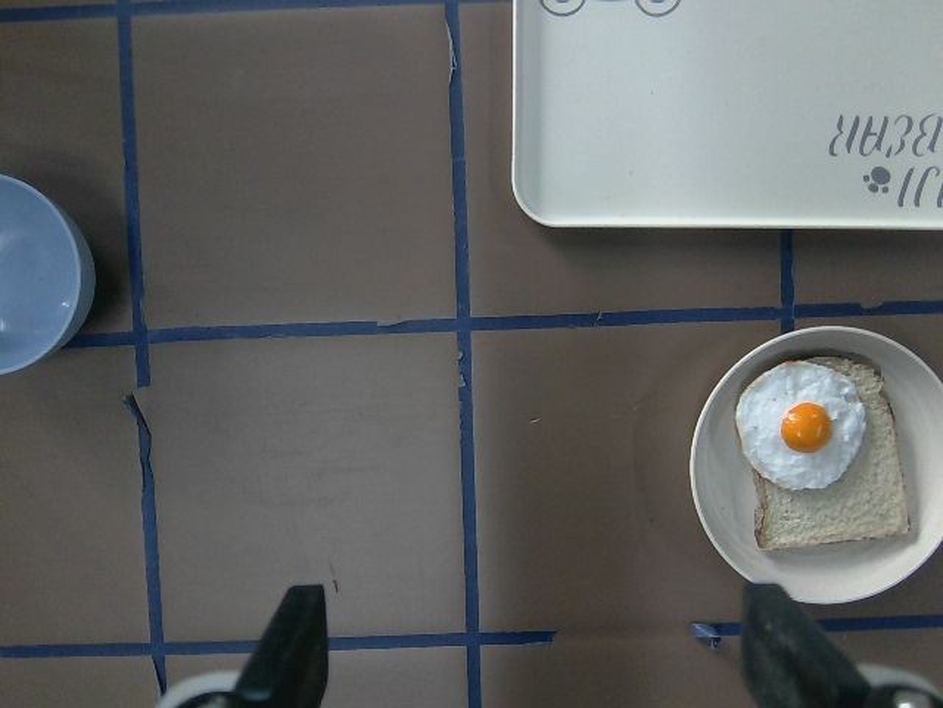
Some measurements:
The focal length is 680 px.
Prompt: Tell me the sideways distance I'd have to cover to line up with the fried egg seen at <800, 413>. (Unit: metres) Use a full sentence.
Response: The side-to-side move that centers the gripper on the fried egg seen at <800, 413> is 0.215 metres to the right.

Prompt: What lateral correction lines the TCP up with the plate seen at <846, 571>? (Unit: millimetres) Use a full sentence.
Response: Centering the tool tip on the plate seen at <846, 571> calls for a sideways translation of 262 millimetres to the right.

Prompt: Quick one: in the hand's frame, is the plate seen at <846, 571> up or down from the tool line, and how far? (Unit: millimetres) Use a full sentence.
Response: The gripper's vertical error to the plate seen at <846, 571>, expressed in its own frame, is 137 millimetres down.

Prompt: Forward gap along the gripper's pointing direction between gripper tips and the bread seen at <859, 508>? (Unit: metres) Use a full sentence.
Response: Moving straight along its axis, the tool tip reaches the level of the bread seen at <859, 508> after 0.326 metres.

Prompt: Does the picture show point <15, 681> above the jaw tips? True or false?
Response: False.

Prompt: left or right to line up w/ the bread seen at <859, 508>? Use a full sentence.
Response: Horizontally, the bread seen at <859, 508> is offset from the gripper to the right.

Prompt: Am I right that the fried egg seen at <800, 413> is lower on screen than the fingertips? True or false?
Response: False.

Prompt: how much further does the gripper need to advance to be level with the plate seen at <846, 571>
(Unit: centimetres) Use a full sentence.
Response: In the gripper's forward direction, the gap from the tips to the plate seen at <846, 571> measures 33.0 centimetres.

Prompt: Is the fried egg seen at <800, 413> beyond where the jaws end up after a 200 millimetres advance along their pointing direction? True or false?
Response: True.

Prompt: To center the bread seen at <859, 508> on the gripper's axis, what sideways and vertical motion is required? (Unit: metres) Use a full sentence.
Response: To center the bread seen at <859, 508> on the tool axis, the gripper moves 0.267 metres to the right and 0.088 metres down.

